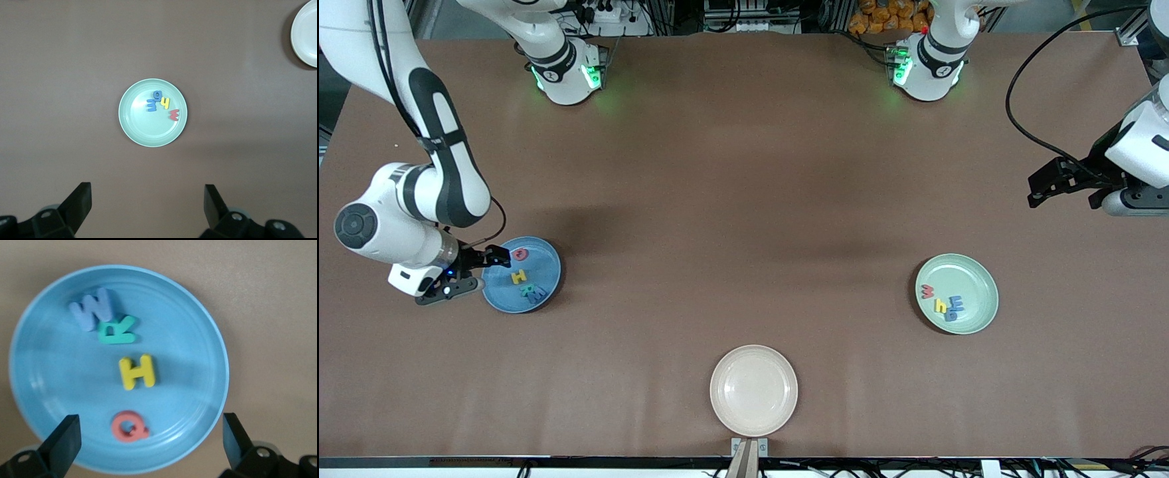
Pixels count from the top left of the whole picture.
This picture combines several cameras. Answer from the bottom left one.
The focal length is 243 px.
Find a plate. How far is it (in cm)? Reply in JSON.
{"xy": [54, 370], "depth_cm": 23.7}
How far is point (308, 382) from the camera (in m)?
0.240
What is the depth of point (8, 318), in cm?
23.4
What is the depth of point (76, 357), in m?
0.237
